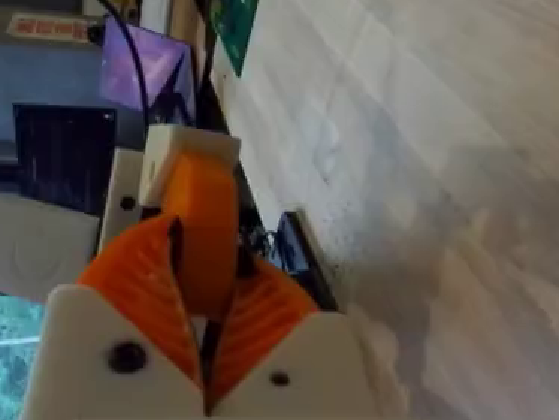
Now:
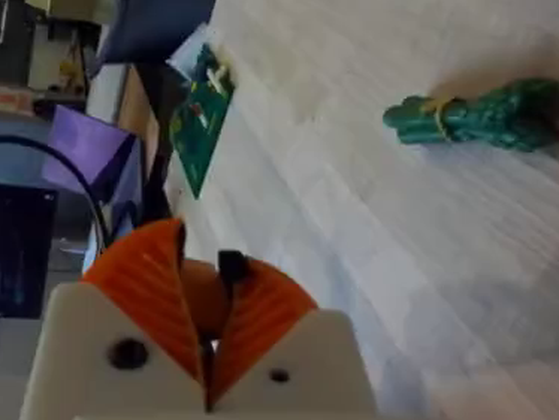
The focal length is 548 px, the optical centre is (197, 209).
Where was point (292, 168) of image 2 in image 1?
[321, 15]
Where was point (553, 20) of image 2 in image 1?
out of view
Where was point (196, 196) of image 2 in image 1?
[238, 74]
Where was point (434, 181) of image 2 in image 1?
out of view
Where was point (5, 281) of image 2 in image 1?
[74, 200]
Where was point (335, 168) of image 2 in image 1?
[359, 0]
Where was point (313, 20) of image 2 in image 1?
out of view
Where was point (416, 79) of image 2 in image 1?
out of view
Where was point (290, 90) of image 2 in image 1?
out of view
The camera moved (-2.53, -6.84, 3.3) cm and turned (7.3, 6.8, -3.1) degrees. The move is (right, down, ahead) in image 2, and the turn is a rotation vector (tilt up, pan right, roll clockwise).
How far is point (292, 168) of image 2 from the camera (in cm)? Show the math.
Match in image 1: (321, 15)
Lens distortion: small
Without the rotation = (321, 15) rotated by (-7.3, -6.8, 3.1) degrees = (259, 98)
Parallax in y = 98 - 168 = -70 px
Pixels from centre = 98 - 209 = -111 px
Depth = (focal length · move down - pixels from centre · move ahead) / parallax = (548 · (-6.84) - (-111) · 3.3) / (-70) = (-3748.32 - (-366.3)) / (-70) = -3382.02 / (-70) = 48.3 cm
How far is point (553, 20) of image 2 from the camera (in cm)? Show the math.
Match in image 1: out of view, so can't triangulate
Depth ≈ 25.7 cm
